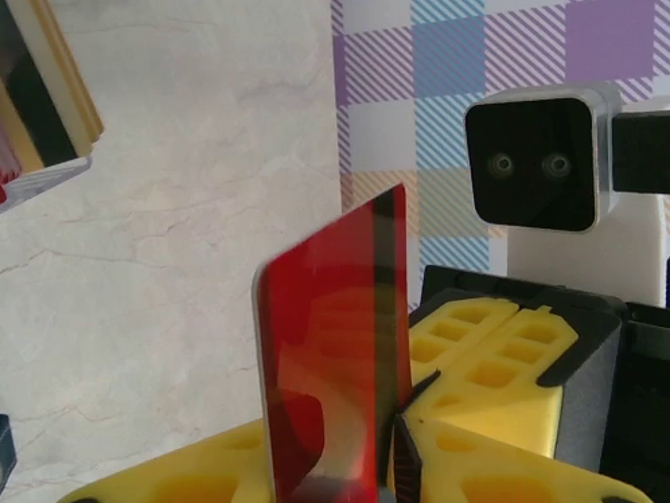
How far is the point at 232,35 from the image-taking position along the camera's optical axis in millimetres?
416

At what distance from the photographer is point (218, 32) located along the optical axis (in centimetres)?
39.8

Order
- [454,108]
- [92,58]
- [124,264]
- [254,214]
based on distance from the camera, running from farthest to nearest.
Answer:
[454,108]
[254,214]
[124,264]
[92,58]

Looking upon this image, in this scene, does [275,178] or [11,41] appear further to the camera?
[275,178]

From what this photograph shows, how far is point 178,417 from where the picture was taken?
36.5 centimetres

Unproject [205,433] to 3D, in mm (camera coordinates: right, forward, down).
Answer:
(-96, 393, 135)

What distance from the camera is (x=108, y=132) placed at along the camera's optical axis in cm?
30.3

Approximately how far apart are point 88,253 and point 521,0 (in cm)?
54.3

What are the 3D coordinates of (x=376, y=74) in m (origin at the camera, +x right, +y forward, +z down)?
(0.052, 0.666, -0.225)

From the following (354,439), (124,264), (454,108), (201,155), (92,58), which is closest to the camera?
(354,439)

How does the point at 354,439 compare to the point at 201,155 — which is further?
the point at 201,155

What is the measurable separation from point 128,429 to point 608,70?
58.4 centimetres

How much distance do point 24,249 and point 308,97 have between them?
353mm

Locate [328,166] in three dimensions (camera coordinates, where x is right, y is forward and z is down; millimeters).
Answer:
(-7, 598, -97)

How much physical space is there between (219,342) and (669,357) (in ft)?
1.06

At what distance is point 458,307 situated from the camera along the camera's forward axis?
0.500 ft

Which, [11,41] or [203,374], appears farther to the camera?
[203,374]

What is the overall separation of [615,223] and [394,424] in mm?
110

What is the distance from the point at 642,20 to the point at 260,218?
461 millimetres

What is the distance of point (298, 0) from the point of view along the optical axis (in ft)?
1.71

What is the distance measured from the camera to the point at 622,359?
0.15 m

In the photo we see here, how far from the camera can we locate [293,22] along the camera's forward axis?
512 mm

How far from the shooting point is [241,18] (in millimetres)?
428
